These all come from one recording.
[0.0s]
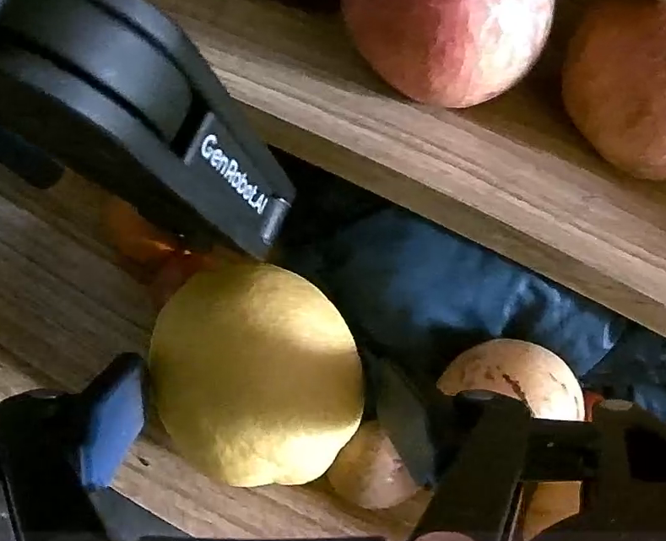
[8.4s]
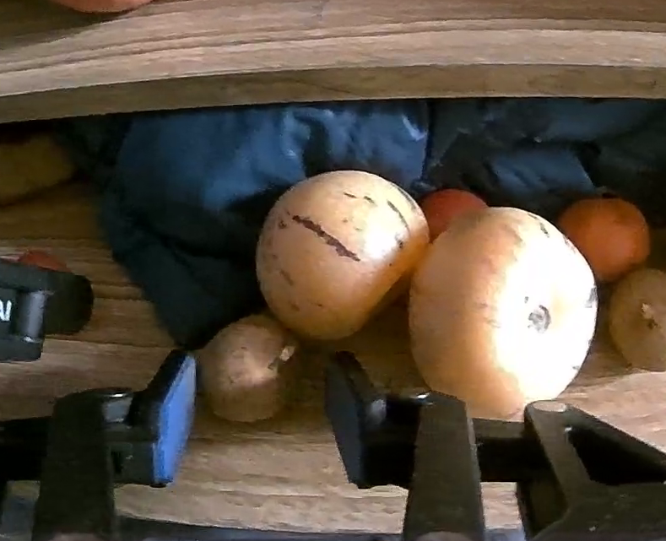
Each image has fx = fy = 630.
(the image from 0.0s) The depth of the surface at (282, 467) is 125mm.
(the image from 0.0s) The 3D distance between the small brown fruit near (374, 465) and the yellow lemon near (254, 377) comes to 63mm.
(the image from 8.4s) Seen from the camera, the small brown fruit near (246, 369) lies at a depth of 158mm.
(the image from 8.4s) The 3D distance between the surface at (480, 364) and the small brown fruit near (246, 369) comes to 59mm.
